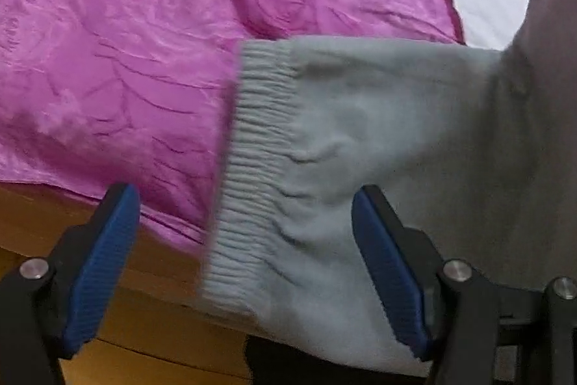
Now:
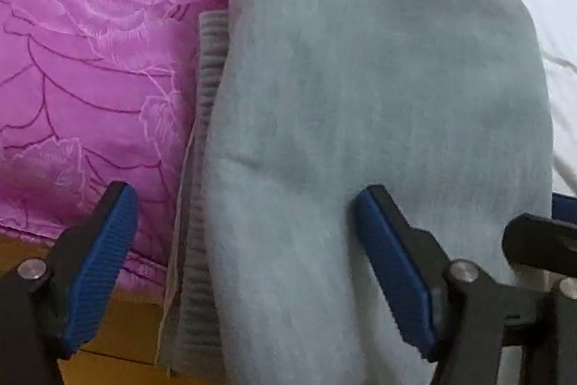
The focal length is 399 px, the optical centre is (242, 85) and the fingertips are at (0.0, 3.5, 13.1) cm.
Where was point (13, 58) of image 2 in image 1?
[101, 73]
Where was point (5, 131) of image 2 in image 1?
[94, 122]
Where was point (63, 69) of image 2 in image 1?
[138, 82]
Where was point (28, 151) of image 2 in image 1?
[111, 137]
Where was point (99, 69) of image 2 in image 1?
[165, 83]
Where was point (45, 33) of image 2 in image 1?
[125, 57]
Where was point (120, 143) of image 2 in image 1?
[177, 134]
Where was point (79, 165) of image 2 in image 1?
[147, 148]
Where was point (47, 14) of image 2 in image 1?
[126, 43]
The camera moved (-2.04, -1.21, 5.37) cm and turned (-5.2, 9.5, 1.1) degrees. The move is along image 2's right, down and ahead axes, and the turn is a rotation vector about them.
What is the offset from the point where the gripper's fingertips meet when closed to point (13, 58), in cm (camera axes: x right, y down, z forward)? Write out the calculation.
Match in image 1: (101, 73)
Lens distortion: too large to triangulate
Depth: about 13.4 cm
Right of the camera: about -8.7 cm
Down from the camera: about -1.1 cm
Offset = (right, down, depth) - fingertips = (-8.7, -1.1, 13.4) - (0.0, 3.5, 13.1) = (-8.7, -4.6, 0.3) cm
Between the fingers? no
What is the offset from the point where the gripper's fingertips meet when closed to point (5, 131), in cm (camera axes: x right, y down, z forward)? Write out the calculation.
Match in image 1: (94, 122)
Lens distortion: too large to triangulate
Depth: about 12.1 cm
Right of the camera: about -8.3 cm
Down from the camera: about 1.6 cm
Offset = (right, down, depth) - fingertips = (-8.3, 1.6, 12.1) - (0.0, 3.5, 13.1) = (-8.3, -1.9, -1.0) cm
Between the fingers? no
